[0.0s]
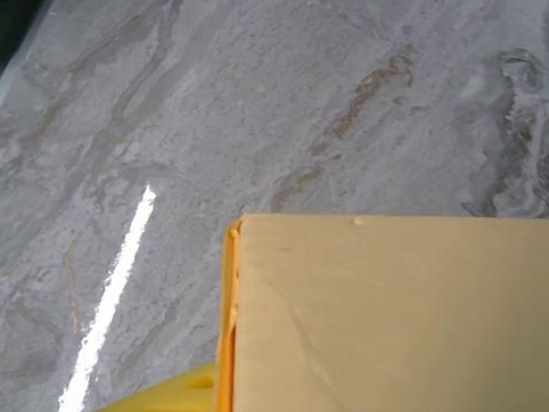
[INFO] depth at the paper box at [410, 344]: 5.3 cm
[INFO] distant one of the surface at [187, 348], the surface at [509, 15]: the surface at [509, 15]
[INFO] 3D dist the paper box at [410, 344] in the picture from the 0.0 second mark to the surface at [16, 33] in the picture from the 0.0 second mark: 29.3 cm
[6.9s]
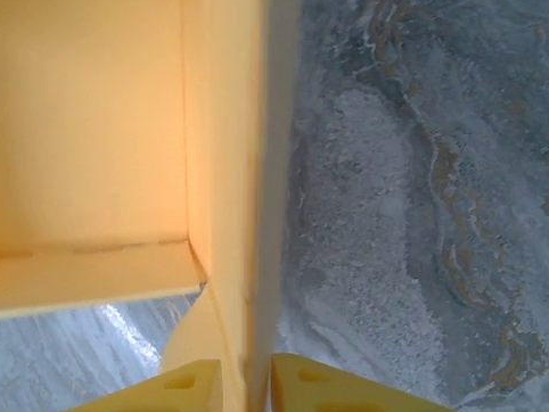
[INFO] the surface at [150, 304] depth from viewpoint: 25.4 cm
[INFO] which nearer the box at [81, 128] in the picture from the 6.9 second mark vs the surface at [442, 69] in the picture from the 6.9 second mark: the box at [81, 128] in the picture from the 6.9 second mark
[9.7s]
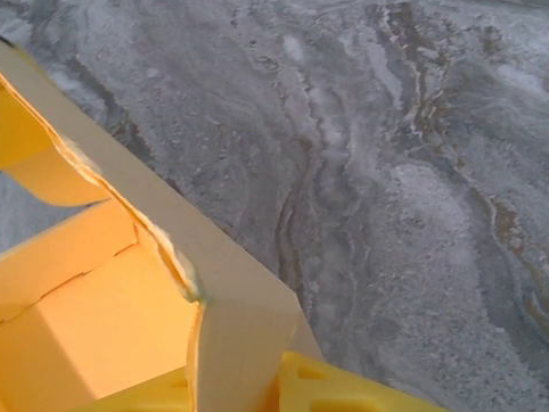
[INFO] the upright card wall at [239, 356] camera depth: 6.9 cm
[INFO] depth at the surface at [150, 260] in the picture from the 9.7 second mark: 23.7 cm
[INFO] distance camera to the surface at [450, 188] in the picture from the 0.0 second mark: 21.9 cm
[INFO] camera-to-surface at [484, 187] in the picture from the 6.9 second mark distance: 22.6 cm
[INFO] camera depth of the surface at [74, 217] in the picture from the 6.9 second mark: 20.7 cm
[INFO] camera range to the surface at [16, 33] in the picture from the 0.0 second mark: 25.7 cm
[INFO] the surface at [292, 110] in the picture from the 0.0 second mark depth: 23.7 cm
